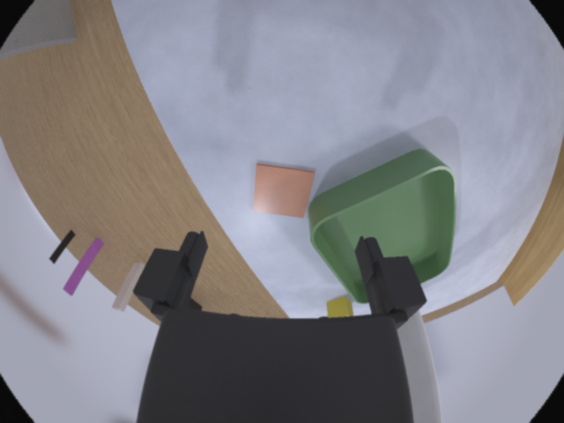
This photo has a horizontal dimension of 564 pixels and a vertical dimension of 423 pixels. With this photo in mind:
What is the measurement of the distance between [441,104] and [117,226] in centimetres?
242.8

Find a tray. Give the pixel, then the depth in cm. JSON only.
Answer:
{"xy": [388, 218], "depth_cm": 22.0}

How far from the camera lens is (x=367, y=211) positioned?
0.707ft

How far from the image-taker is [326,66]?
0.131 metres

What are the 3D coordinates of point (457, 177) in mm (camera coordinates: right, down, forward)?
(216, -42, 180)

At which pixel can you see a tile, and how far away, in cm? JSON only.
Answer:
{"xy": [282, 190], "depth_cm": 20.3}

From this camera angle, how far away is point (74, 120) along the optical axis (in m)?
0.909

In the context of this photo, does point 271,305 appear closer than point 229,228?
No

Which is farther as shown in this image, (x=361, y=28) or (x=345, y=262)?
(x=345, y=262)

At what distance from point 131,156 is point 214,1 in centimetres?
151.0

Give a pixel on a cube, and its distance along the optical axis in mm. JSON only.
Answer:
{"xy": [339, 307], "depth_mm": 332}

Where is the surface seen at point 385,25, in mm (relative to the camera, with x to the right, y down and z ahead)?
(85, -152, 100)

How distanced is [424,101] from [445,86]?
1.28 inches

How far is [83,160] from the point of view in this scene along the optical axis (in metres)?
1.150

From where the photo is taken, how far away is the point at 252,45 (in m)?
0.121

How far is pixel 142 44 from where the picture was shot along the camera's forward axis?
10.9 centimetres

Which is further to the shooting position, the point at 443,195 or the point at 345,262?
the point at 345,262

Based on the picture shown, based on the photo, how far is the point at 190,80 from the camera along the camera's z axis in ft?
0.453

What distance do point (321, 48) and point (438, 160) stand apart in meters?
0.142

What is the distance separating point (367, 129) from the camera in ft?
0.531
